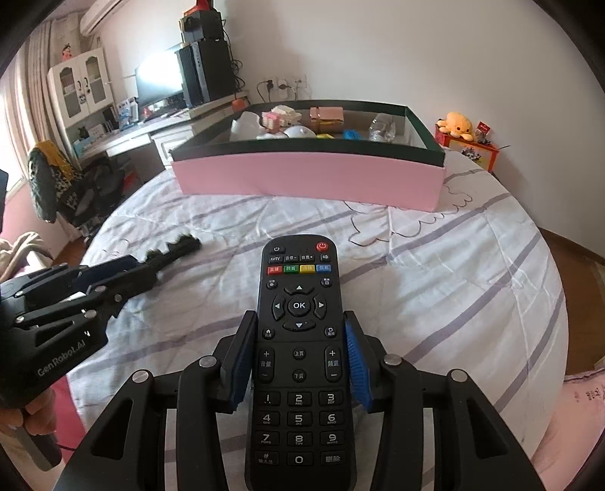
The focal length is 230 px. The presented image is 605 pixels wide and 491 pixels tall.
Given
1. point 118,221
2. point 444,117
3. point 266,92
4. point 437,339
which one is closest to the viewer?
point 437,339

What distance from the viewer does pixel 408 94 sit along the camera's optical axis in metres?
0.937

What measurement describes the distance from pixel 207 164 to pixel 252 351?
194 mm

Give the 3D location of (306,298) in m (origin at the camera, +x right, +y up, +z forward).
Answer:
(0.002, -0.026, 0.111)

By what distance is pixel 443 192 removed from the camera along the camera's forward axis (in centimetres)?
20.9

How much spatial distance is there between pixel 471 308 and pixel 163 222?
275 millimetres

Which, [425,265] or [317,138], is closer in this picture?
[425,265]

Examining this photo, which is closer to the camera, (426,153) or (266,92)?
(426,153)

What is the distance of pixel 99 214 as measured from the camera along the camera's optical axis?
1177 millimetres

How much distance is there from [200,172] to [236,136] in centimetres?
9.1

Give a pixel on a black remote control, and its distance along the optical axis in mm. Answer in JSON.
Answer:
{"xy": [298, 340], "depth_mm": 97}

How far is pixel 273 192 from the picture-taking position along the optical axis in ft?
0.727

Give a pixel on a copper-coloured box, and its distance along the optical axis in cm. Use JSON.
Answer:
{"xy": [327, 113], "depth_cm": 31.9}

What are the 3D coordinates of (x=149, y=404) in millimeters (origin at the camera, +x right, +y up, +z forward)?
(-48, -49, 49)

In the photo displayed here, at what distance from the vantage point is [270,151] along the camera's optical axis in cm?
19.3

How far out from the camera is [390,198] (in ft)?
0.635

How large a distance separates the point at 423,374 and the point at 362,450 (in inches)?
1.85

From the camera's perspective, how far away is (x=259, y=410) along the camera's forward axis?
7.4cm

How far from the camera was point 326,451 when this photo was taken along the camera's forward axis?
0.199 ft
